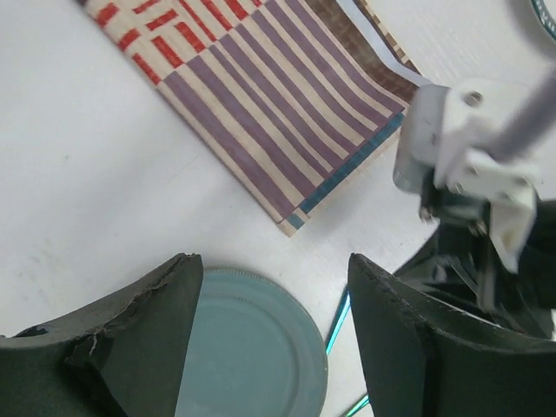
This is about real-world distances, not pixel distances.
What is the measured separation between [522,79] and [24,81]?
0.485 m

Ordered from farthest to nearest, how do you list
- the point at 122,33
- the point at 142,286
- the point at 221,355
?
the point at 221,355, the point at 122,33, the point at 142,286

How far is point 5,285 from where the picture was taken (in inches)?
13.78

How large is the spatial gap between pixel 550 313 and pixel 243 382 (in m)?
0.288

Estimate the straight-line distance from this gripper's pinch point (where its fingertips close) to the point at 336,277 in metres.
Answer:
0.252

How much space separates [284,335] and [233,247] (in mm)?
103

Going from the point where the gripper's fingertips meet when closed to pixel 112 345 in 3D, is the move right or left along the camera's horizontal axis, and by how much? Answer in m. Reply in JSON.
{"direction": "left", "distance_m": 0.028}

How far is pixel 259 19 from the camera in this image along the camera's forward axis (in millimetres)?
357

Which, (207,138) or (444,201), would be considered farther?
(207,138)

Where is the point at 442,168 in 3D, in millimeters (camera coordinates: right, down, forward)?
(57, -13, 132)

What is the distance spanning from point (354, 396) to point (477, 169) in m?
0.350

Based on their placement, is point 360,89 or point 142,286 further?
point 360,89

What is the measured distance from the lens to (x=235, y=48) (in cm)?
35.5

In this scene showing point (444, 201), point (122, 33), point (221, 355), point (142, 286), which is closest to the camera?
point (142, 286)

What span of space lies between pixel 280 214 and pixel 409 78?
0.178 meters

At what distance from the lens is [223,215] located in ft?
1.210

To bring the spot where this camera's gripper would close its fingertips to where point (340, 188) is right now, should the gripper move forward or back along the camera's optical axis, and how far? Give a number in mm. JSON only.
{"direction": "forward", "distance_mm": 212}

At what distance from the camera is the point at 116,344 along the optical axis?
7.2 cm

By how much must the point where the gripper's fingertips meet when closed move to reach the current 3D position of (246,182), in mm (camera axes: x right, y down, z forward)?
(-27, -48, 208)

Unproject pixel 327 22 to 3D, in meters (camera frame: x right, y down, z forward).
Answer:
(0.046, -0.176, 0.364)

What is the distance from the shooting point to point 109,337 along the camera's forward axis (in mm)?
69

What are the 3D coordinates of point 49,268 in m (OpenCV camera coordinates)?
(-0.215, 0.058, 0.353)

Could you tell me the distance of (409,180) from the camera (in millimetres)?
147

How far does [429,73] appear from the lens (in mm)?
384

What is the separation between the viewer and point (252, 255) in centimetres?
37.5

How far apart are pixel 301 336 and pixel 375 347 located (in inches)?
11.25

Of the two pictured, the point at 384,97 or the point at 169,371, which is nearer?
the point at 169,371
